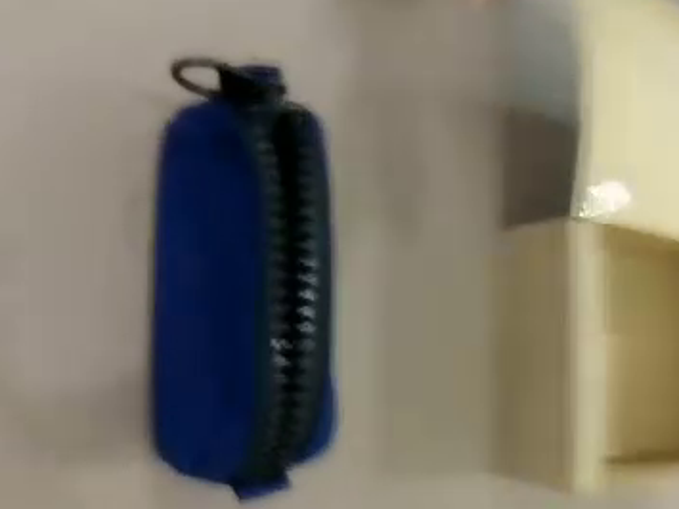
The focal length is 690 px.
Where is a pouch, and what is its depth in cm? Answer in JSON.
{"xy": [240, 297], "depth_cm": 32.9}
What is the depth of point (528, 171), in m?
0.516
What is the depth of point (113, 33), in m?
0.378
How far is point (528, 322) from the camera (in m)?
0.461
